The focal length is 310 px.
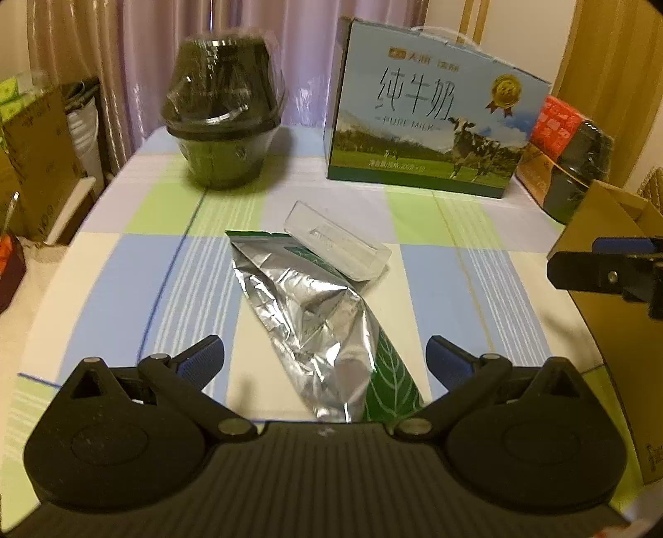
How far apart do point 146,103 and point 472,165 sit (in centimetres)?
130.0

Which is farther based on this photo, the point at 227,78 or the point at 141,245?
the point at 141,245

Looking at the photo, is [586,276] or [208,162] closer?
[586,276]

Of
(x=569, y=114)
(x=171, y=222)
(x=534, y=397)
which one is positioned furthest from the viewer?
(x=569, y=114)

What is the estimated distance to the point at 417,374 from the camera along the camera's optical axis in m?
0.216

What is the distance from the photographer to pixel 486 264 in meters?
0.308

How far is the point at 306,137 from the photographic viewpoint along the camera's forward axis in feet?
1.504

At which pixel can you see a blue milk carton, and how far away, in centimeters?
(435, 124), 32.5 centimeters

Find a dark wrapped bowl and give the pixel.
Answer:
[224,112]

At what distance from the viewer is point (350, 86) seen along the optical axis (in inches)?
11.36

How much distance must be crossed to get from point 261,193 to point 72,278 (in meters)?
0.228

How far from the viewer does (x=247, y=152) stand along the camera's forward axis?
302mm

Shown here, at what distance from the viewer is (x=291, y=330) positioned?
0.202 meters

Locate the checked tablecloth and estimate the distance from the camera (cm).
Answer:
(435,290), 27.5 cm

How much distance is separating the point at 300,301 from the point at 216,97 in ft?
0.655

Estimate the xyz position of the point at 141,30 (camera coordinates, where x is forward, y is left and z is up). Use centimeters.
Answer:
(79.4, 73.0, 92.6)

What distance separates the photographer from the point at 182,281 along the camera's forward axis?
246 mm

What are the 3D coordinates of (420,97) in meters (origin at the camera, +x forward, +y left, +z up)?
(0.299, -0.106, 0.185)

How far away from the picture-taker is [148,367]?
0.081 metres

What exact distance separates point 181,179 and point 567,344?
0.482m
